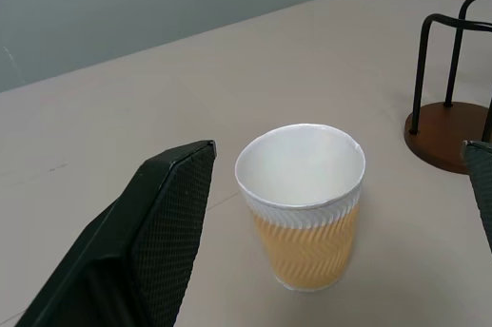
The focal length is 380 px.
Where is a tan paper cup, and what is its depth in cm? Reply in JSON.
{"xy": [300, 174], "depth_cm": 23.7}
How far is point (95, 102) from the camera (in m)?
0.47
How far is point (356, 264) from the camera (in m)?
0.25
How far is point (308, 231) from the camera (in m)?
0.19
